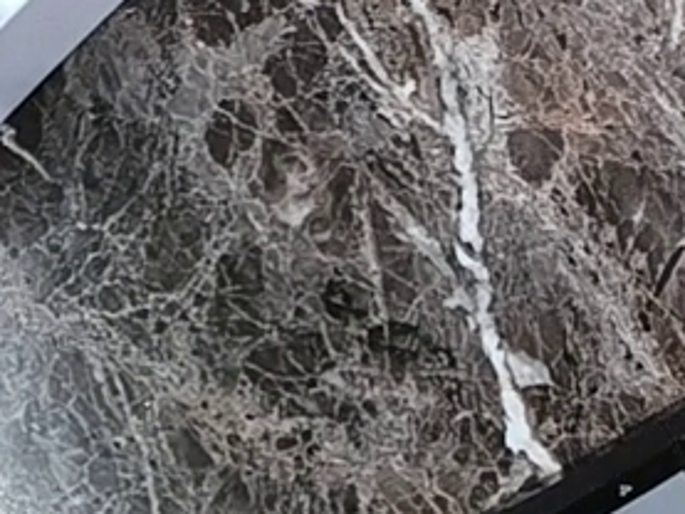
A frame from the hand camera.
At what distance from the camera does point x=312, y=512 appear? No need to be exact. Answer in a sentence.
Point x=312, y=512 sits about 0.22 metres away.
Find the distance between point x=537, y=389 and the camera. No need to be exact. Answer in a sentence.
I'd say 0.22 metres.
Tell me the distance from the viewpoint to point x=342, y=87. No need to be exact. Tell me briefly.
Approximately 0.24 metres.
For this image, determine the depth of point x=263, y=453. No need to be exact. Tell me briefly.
Somewhere near 0.22 metres.
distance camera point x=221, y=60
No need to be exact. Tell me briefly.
Around 0.24 metres.
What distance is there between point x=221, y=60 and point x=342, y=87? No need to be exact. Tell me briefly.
Best guess: 0.04 metres.
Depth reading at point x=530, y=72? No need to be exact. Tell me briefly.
Estimated at 0.23 metres.
